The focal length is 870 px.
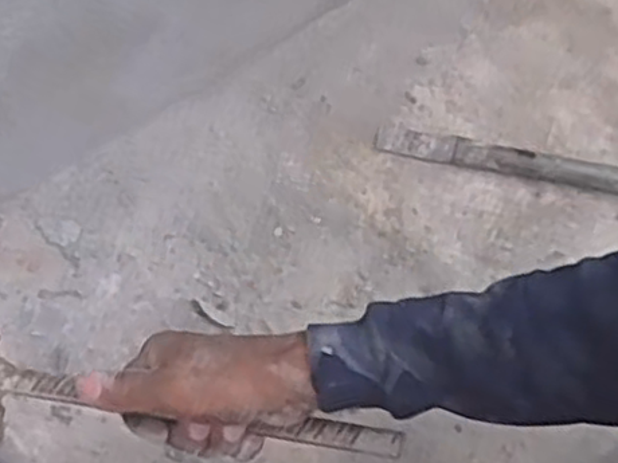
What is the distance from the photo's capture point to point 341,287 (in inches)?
27.70

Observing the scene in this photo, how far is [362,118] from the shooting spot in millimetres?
742

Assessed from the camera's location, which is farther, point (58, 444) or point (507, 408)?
point (58, 444)

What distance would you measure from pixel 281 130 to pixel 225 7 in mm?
142

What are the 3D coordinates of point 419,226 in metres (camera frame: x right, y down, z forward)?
(0.091, -0.005, 0.723)

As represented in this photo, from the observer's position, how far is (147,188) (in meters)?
0.704

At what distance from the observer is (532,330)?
452 mm

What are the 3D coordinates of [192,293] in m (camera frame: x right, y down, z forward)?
(-0.093, 0.049, 0.689)

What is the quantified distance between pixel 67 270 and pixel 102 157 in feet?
0.318

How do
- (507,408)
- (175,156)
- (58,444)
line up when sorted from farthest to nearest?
(175,156) > (58,444) > (507,408)

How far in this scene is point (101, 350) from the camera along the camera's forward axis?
0.658m

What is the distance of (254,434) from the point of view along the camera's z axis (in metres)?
0.520

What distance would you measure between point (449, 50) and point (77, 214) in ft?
1.152

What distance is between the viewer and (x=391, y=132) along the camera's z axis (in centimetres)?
74.0

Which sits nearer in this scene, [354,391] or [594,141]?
[354,391]

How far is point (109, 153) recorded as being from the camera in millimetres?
700

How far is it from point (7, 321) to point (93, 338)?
6.8 centimetres

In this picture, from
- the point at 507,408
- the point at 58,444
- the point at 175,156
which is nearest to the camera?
the point at 507,408

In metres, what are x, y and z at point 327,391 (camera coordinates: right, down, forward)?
(0.010, 0.089, 0.490)

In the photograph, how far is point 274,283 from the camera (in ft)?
2.300

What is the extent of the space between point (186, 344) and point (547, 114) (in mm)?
404

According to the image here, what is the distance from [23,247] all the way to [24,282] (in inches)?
1.09
